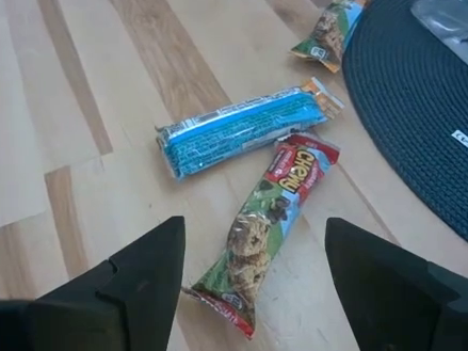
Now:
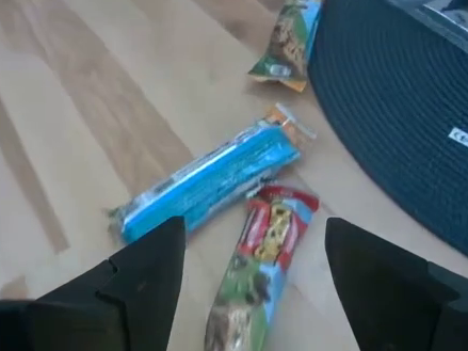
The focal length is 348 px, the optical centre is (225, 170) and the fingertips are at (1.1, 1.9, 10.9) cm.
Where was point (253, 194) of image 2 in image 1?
[283, 139]
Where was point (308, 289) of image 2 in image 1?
[316, 224]
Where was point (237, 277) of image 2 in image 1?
[262, 196]
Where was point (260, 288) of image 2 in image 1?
[280, 208]
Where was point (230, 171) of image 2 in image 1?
[266, 117]
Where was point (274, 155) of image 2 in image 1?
[305, 114]
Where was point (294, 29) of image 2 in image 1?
[338, 22]
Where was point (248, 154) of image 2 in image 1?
[283, 108]
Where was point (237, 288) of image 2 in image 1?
[261, 204]
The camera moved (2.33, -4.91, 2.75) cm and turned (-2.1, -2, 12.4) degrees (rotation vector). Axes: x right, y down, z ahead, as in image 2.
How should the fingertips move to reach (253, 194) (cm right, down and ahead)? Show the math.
Match in image 1: (283, 139)
Lens distortion: small
Without the rotation = (283, 139) rotated by (2.1, 2, -12.4) degrees = (286, 113)
Disparity in y = 113 − 194 = -81 px
Pixels from centre = 113 − 170 = -57 px
Depth = (focal length × move down − pixels from centre × move ahead) ÷ disparity = (348 × (-4.91) − (-57) × 2.75) ÷ (-81) = (-1708.68 − (-156.75)) ÷ (-81) = -1551.93 ÷ (-81) = 19.2 cm
Right of the camera = (x − centre x) × depth ÷ focal length = (253 − 225) × 19.2 ÷ 348 = 1.5 cm
Down from the camera = (y − centre y) × depth ÷ focal length = (194 − 170) × 19.2 ÷ 348 = 1.3 cm
From the fingertips = (right, down, depth) − fingertips = (1.5, 1.3, 19.2) − (1.1, 1.9, 10.9) = (0.4, -0.6, 8.3) cm
If I closed now, would that point be between the fingertips? no
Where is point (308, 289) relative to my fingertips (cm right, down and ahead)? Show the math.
Match in image 1: (316, 224)
Lens distortion: small
Without the rotation = (316, 224) rotated by (2.1, 2, -12.4) degrees = (337, 189)
Disparity in y = 189 − 289 = -100 px
Pixels from centre = 189 − 170 = 19 px
Depth = (focal length × move down − pixels from centre × move ahead) ÷ disparity = (348 × (-4.91) − 19 × 2.75) ÷ (-100) = (-1708.68 − 52.25) ÷ (-100) = -1760.93 ÷ (-100) = 17.6 cm
Right of the camera = (x − centre x) × depth ÷ focal length = (308 − 225) × 17.6 ÷ 348 = 4.2 cm
Down from the camera = (y − centre y) × depth ÷ focal length = (289 − 170) × 17.6 ÷ 348 = 6.0 cm
From the fingertips = (right, down, depth) − fingertips = (4.2, 6.0, 17.6) − (1.1, 1.9, 10.9) = (3.1, 4.1, 6.7) cm
If I closed now, would that point be between the fingertips? no
